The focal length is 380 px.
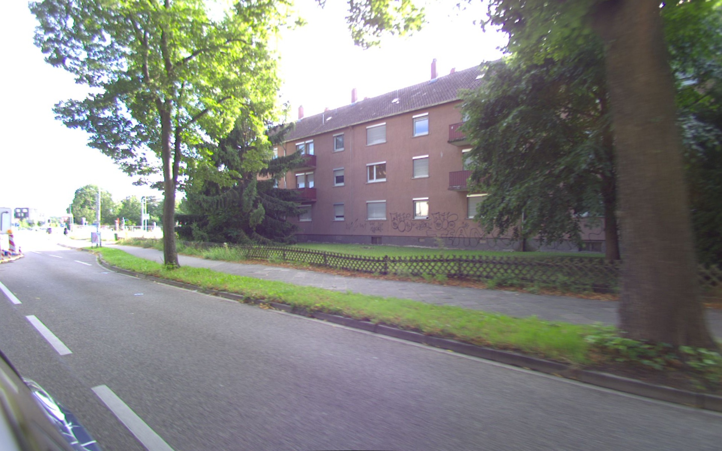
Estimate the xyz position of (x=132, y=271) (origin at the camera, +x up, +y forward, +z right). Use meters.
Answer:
(-1.64, 13.37, -7.96)

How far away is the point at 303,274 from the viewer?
1245 cm

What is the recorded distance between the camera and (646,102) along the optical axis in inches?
154

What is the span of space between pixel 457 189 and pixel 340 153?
11520 millimetres

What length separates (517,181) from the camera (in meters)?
12.1

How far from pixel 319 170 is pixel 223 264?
667 inches

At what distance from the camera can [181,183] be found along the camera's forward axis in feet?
47.2

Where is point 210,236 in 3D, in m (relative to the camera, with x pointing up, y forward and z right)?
(-0.80, 25.36, -9.78)

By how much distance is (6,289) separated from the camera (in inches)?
399

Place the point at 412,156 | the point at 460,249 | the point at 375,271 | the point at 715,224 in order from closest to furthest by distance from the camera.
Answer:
1. the point at 715,224
2. the point at 375,271
3. the point at 460,249
4. the point at 412,156

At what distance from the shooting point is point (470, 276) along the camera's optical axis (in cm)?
933

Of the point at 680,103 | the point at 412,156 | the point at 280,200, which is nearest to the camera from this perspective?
the point at 680,103

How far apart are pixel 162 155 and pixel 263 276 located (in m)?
6.00

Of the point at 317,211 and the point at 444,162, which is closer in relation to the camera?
the point at 444,162

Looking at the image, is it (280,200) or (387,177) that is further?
(387,177)

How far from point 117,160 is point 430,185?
17.6m

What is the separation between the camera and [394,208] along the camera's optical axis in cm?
2656

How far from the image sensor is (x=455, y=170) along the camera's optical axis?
2345 cm

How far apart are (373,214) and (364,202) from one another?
1151 millimetres

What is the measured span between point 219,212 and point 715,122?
2342 cm

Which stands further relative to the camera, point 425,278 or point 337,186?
point 337,186

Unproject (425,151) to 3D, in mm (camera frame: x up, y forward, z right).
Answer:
(4692, 24917, 4651)

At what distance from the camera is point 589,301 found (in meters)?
7.18
